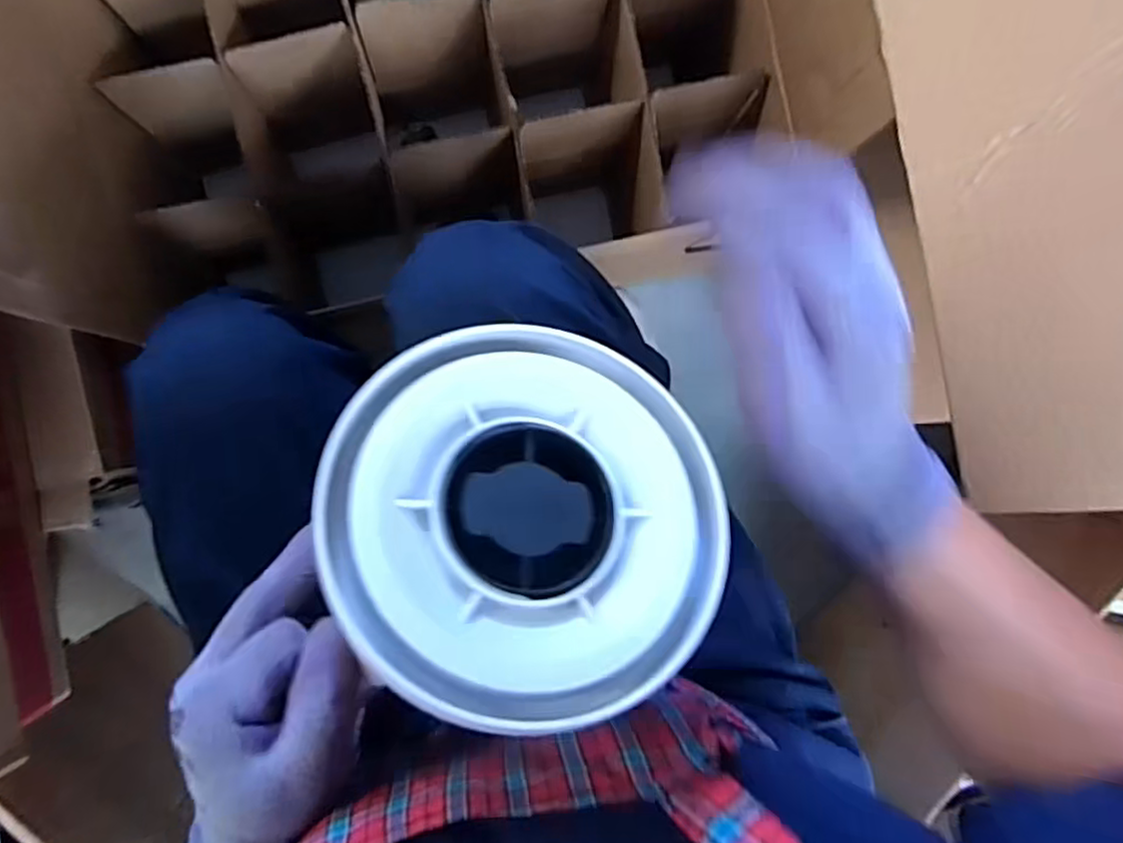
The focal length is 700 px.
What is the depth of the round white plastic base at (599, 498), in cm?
24.2
